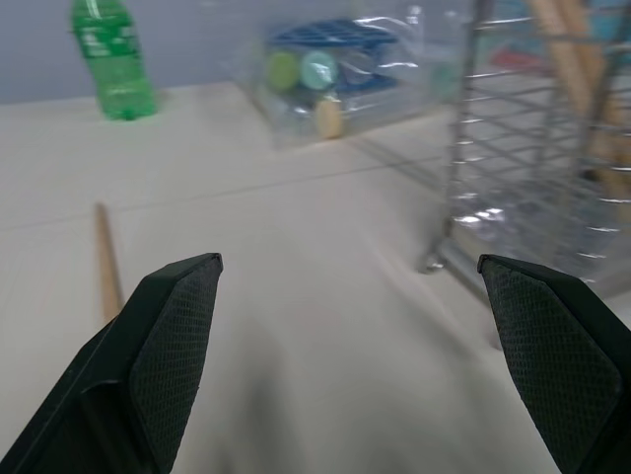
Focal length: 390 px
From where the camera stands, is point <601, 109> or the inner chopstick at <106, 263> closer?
point <601, 109>
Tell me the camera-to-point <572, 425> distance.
6.6 cm
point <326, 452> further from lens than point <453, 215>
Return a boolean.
false
